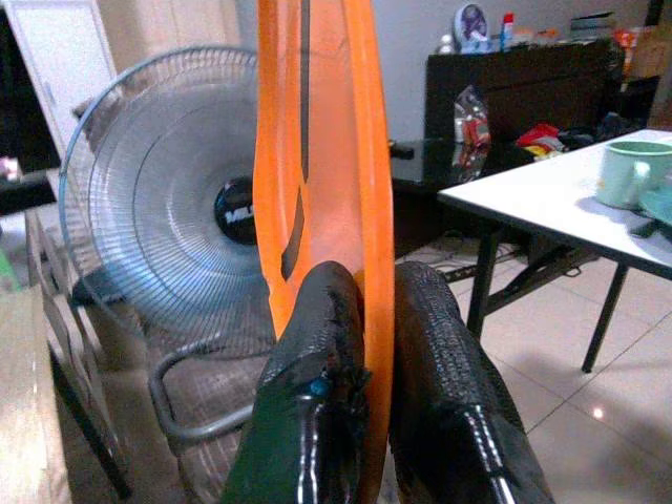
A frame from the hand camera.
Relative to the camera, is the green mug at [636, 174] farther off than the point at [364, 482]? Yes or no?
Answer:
yes
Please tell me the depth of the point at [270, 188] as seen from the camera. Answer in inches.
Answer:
8 inches
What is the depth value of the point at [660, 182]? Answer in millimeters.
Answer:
549 millimeters
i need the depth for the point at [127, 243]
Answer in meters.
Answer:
0.52 meters
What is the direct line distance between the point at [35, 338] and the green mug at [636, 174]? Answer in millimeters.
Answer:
705 millimeters
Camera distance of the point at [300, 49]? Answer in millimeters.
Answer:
140 millimeters
